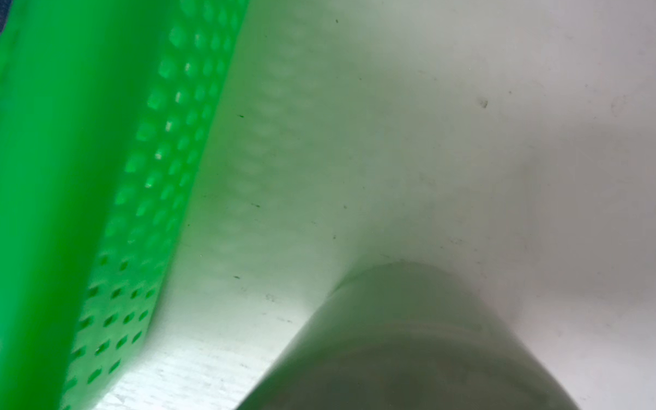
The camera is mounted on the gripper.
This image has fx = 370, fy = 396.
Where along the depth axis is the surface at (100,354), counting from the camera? approximately 11.0 centimetres
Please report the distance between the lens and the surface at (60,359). approximately 5.7 centimetres
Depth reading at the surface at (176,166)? approximately 12.0 centimetres
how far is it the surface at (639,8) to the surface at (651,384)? approximately 14.5 centimetres
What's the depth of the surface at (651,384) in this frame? approximately 12.5 centimetres
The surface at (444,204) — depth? approximately 14.0 centimetres
